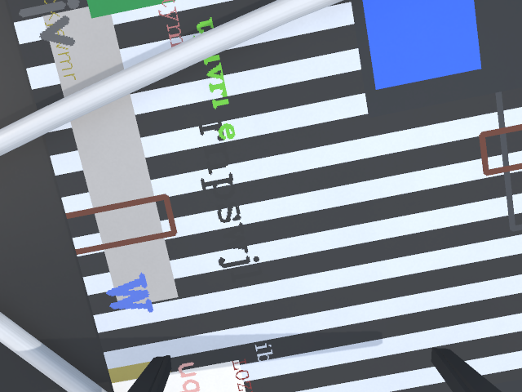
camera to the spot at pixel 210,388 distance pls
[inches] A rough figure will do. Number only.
5

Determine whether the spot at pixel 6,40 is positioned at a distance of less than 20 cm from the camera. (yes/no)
yes

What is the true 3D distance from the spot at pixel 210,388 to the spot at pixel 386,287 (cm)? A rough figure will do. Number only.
7

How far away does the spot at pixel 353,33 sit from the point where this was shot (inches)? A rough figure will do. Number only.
5

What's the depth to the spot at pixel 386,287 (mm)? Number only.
131

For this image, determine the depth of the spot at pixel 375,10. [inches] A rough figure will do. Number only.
5

